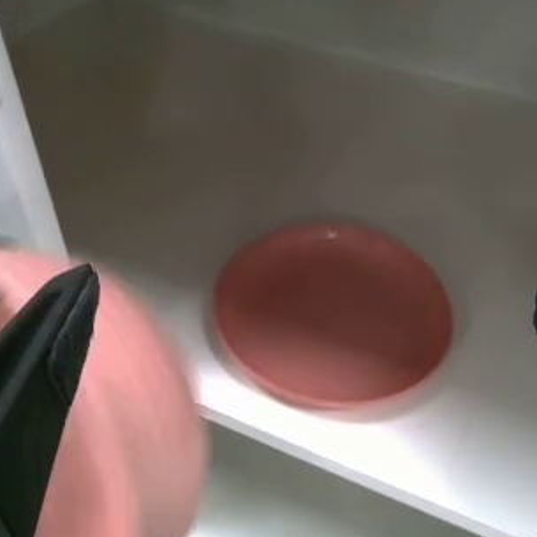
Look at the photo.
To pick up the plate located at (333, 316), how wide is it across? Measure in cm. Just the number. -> 15.7
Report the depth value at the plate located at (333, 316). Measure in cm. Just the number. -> 37.7
